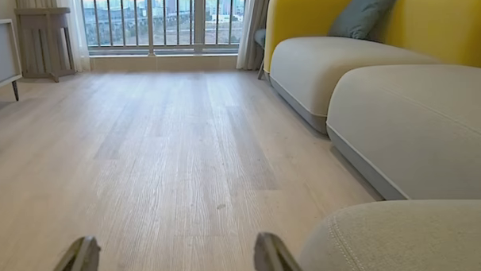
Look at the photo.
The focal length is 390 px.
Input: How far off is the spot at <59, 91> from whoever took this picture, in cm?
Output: 282.7 cm.
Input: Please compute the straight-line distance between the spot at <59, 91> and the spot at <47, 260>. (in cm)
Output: 219.5 cm.
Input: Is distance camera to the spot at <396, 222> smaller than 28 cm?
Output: No.
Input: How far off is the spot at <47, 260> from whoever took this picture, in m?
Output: 0.917 m.
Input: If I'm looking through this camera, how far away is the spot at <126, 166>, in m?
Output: 1.526 m.
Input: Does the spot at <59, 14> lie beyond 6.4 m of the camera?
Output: No.
